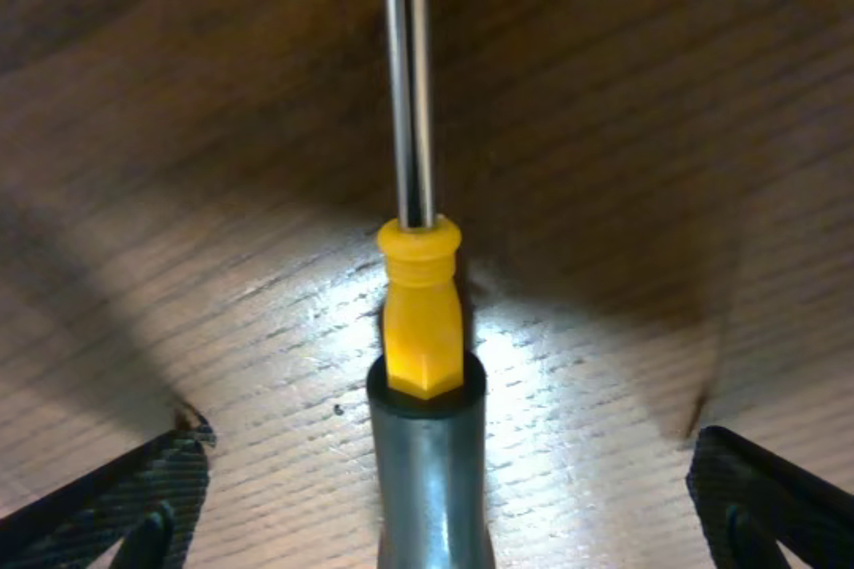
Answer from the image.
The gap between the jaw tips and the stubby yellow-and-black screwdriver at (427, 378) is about 0.032 m.
